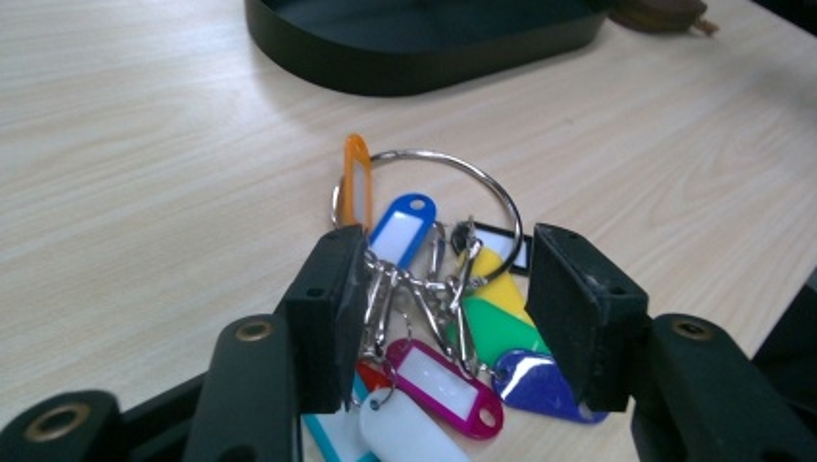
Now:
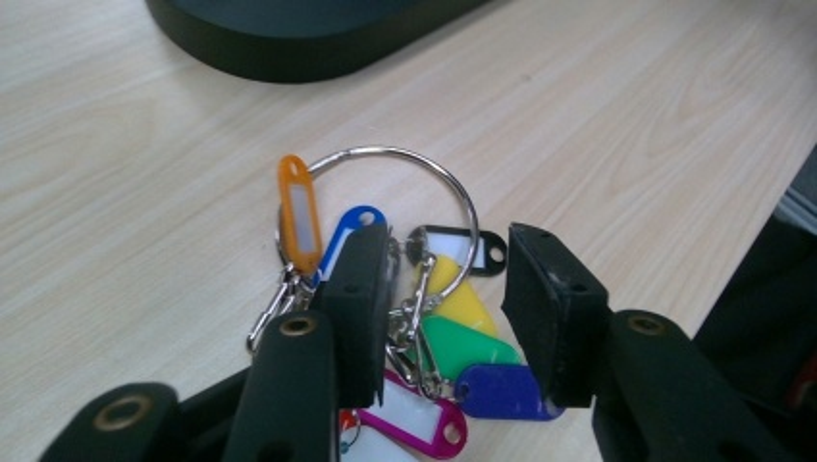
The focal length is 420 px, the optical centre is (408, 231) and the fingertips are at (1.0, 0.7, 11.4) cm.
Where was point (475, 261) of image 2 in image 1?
[516, 259]
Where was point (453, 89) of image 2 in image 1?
[503, 119]
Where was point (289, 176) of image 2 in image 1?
[354, 152]
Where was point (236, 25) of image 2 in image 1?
[309, 28]
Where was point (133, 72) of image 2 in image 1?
[224, 69]
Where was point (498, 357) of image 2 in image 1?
[539, 346]
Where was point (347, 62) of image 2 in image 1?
[410, 84]
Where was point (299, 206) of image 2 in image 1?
[358, 183]
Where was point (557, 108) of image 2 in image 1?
[598, 148]
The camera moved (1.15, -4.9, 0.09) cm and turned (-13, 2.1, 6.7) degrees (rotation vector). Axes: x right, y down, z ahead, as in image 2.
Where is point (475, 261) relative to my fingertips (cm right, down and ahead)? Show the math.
Same point in image 1: (516, 259)
Lens distortion: small
With the camera's turn undone = (516, 259) rotated by (13, -2.1, -6.7) degrees = (498, 151)
Disparity in y = 151 - 261 = -110 px
Pixels from centre = 151 - 231 = -80 px
Depth = (focal length * move down - pixels from centre * move ahead) / disparity = (420 * (-4.9) - (-80) * 0.09) / (-110) = (-2058 - (-7.2)) / (-110) = -2050.8 / (-110) = 18.6 cm
Right of the camera = (x - centre x) * depth / focal length = (475 - 408) * 18.6 / 420 = 3.0 cm
Down from the camera = (y - centre y) * depth / focal length = (261 - 231) * 18.6 / 420 = 1.3 cm
Offset = (right, down, depth) - fingertips = (3.0, 1.3, 18.6) - (1.0, 0.7, 11.4) = (2.0, 0.6, 7.2) cm
Between the fingers? no
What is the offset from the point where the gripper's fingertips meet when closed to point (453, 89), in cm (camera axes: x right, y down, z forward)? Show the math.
Same point in image 1: (503, 119)
Lens distortion: small
With the camera's turn undone = (503, 119) rotated by (13, -2.1, -6.7) degrees = (474, -1)
Disparity in y = -1 - 89 = -90 px
Pixels from centre = -1 - 231 = -232 px
Depth = (focal length * move down - pixels from centre * move ahead) / disparity = (420 * (-4.9) - (-232) * 0.09) / (-90) = (-2058 - (-20.88)) / (-90) = -2037.12 / (-90) = 22.6 cm
Right of the camera = (x - centre x) * depth / focal length = (453 - 408) * 22.6 / 420 = 2.4 cm
Down from the camera = (y - centre y) * depth / focal length = (89 - 231) * 22.6 / 420 = -7.6 cm
Offset = (right, down, depth) - fingertips = (2.4, -7.6, 22.6) - (1.0, 0.7, 11.4) = (1.4, -8.3, 11.2) cm
Between the fingers? no
